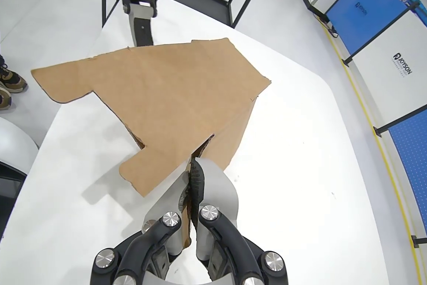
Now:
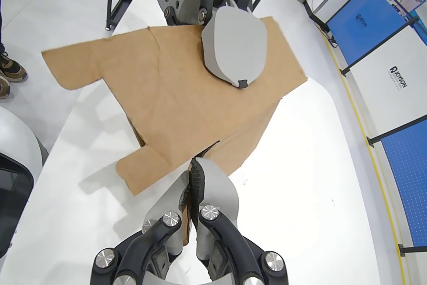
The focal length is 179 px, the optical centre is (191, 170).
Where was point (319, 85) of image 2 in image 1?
[318, 77]
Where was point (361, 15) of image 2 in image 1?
[360, 3]
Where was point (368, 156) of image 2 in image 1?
[376, 146]
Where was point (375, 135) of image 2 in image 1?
[382, 125]
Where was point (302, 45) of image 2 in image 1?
[301, 37]
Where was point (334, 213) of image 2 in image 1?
[335, 206]
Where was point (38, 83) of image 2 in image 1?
[37, 92]
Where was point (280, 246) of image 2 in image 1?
[276, 243]
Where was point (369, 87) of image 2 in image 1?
[372, 76]
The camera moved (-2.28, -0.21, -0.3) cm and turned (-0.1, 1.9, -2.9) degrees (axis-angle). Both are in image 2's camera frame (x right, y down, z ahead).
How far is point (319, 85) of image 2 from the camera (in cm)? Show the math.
Same point in image 1: (318, 77)
Lens distortion: too large to triangulate
Estimated depth ≈ 50.0 cm
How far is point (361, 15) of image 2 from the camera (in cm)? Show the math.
Same point in image 1: (360, 3)
Lens distortion: too large to triangulate
Estimated depth ≈ 227.9 cm
